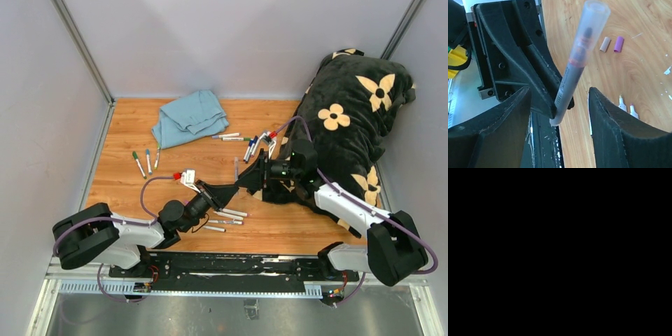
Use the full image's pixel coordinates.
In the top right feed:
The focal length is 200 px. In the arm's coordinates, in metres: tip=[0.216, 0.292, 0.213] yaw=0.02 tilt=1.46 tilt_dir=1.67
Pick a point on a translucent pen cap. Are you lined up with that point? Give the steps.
Translucent pen cap: pixel (590, 19)
Going straight down, the gripper lands at: (559, 91)
Offset right in the picture ≈ 0.052 m
Offset up in the picture ≈ 0.009 m
Picture right, in the arm's axes = (cos(yaw), sin(yaw)) = (cos(0.02), sin(0.02)) = (1.000, 0.020)
Picture up, in the arm's axes = (-sin(yaw), cos(yaw)) = (-0.020, 1.000)
Move = offset right · picture right + offset up · picture up = 0.052 · (1.000, 0.020) + 0.009 · (-0.020, 1.000) = (0.052, 0.010) m
Target = tip + move = (0.216, 0.292) + (0.052, 0.010) = (0.268, 0.302) m
Distance to move = √(0.052² + 0.010²) = 0.053 m
Lined up (within 0.02 m)? 0.053 ≥ 0.02, so no
